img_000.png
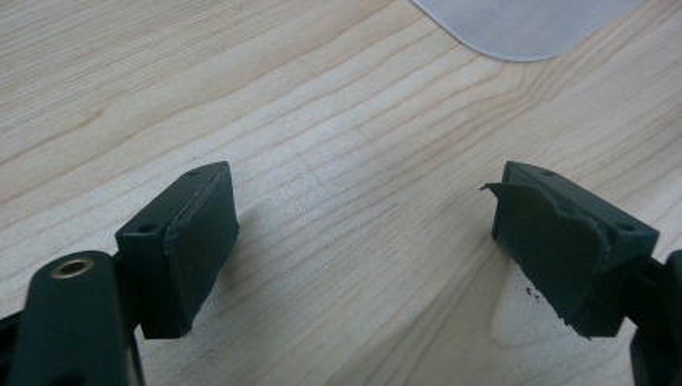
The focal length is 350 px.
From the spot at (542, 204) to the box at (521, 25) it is 99 millimetres.
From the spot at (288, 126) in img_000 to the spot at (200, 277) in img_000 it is 65 millimetres.
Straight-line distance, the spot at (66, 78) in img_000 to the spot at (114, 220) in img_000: 64 millimetres.
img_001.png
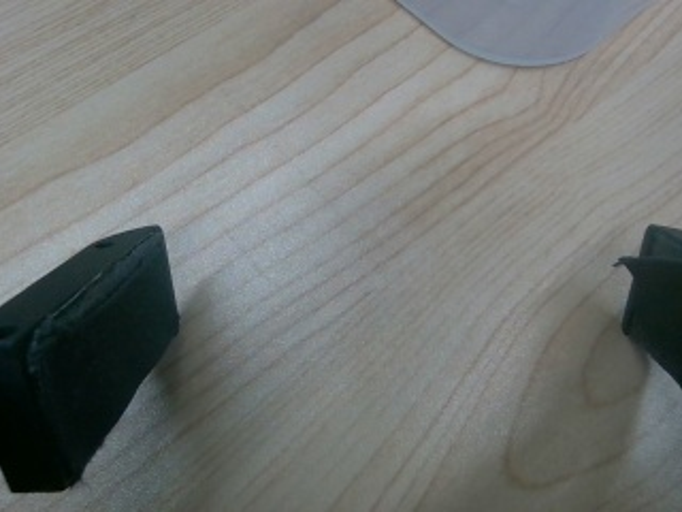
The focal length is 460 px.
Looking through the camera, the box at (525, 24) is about 126 millimetres away.
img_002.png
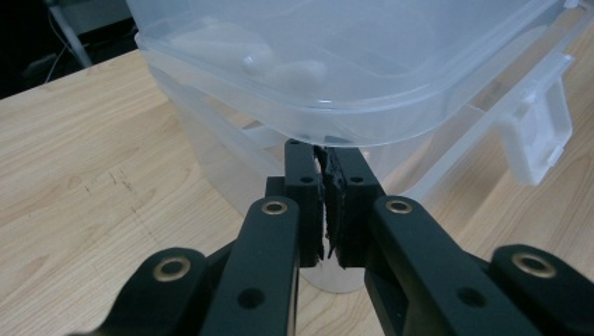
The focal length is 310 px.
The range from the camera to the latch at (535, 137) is 192 millimetres.
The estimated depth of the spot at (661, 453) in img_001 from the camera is 86 millimetres.
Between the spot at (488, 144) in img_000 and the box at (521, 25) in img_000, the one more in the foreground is the spot at (488, 144) in img_000.
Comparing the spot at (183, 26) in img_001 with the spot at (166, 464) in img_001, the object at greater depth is the spot at (183, 26) in img_001.
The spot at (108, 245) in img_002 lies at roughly 218 millimetres from the camera.
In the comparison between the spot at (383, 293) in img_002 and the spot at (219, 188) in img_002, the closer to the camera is the spot at (383, 293) in img_002.
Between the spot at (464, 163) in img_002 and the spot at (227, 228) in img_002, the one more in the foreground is the spot at (227, 228) in img_002.
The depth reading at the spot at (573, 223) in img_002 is 222 millimetres.
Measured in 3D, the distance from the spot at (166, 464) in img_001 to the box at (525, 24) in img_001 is 139 millimetres.
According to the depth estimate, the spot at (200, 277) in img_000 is 70 millimetres from the camera.
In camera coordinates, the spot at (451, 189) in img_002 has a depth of 245 millimetres.
